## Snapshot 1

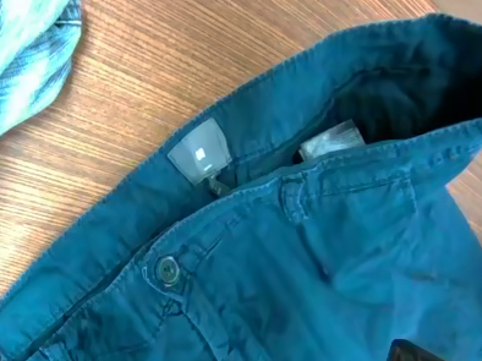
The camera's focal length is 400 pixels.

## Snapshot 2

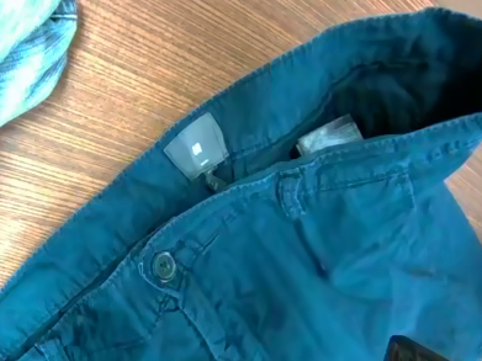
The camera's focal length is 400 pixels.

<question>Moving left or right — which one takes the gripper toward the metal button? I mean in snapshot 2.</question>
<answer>Left</answer>
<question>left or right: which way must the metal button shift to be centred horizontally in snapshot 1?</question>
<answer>Right</answer>
